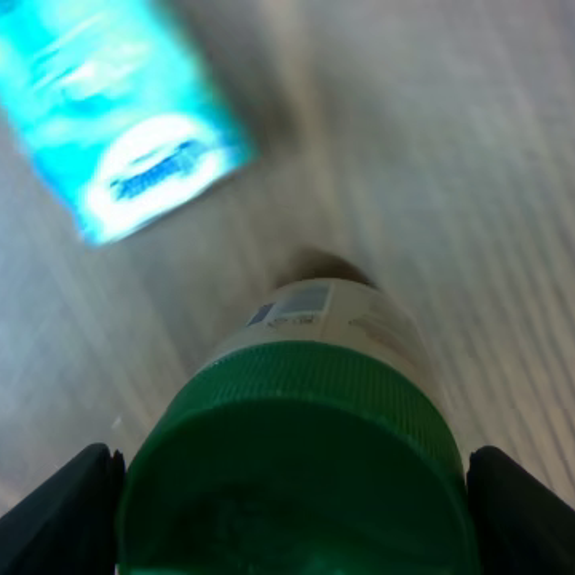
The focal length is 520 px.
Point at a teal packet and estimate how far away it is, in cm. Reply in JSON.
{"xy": [88, 69], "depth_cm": 13.7}
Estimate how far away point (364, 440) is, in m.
0.08
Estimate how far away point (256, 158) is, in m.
0.17
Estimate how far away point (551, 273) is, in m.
0.19
